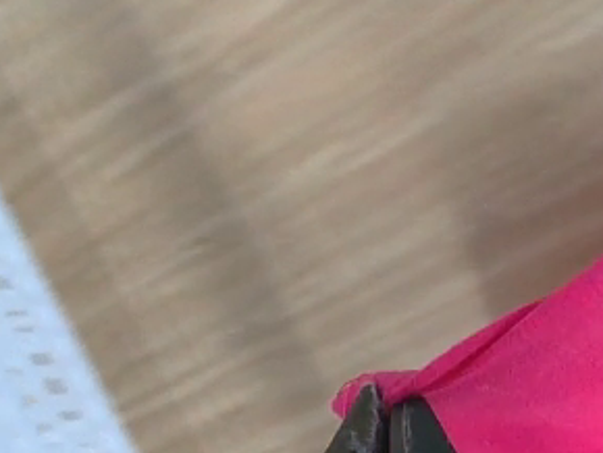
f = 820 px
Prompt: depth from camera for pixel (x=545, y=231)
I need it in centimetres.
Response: 21.3 cm

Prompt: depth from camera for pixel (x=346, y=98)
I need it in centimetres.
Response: 23.0 cm

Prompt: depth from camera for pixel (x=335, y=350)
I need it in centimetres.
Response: 24.0 cm

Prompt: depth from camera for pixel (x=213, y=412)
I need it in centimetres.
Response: 25.8 cm

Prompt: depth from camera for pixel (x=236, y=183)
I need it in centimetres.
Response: 24.5 cm

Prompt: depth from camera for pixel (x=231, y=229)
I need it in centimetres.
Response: 24.7 cm

